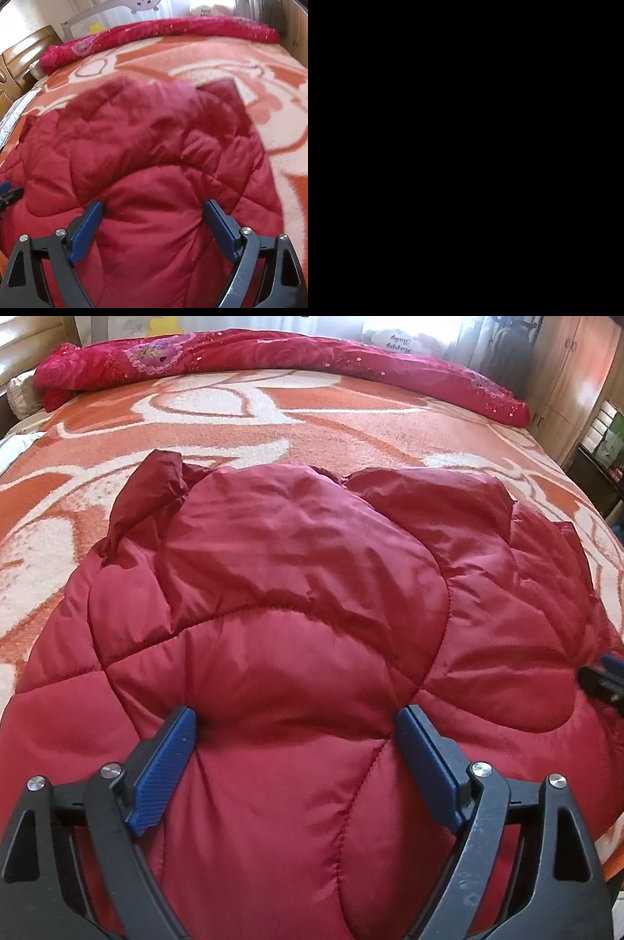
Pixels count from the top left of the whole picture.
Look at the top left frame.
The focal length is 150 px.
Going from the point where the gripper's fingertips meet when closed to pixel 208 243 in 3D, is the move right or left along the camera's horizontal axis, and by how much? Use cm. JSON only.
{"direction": "right", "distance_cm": 4.1}

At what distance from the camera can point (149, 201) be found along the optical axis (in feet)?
0.321

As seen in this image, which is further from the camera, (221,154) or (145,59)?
(145,59)

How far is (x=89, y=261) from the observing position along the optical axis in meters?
0.079

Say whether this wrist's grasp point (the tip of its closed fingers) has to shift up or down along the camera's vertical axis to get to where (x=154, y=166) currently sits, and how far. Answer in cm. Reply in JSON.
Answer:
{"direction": "up", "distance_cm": 3.4}

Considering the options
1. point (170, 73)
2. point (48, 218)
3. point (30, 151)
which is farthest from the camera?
point (170, 73)

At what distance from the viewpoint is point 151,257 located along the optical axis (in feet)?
0.266

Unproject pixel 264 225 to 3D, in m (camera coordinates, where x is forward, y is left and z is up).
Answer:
(0.077, -0.085, -0.053)

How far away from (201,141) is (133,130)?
6.0 cm

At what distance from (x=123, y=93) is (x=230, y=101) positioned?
13.0 cm

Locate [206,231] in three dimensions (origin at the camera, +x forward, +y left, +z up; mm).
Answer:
(93, -39, -57)

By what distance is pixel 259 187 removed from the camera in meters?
0.094

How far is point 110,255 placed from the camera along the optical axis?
8.4 cm

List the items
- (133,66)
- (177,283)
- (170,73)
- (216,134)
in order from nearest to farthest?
(177,283), (216,134), (170,73), (133,66)

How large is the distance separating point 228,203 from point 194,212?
0.095 feet

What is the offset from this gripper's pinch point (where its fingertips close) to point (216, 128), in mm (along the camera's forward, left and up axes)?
(6, -61, 69)

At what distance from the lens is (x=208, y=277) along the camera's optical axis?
72 mm

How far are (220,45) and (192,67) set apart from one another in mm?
296

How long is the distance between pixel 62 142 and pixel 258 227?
208mm

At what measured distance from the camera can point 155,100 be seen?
0.144m

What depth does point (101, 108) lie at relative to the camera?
0.538 feet

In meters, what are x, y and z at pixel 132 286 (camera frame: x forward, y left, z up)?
(0.071, 0.015, -0.093)

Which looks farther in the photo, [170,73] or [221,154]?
[170,73]

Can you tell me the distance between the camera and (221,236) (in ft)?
0.240

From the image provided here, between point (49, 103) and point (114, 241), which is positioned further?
point (49, 103)

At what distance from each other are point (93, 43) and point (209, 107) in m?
0.998

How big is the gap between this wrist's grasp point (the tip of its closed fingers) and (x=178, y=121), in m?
0.076
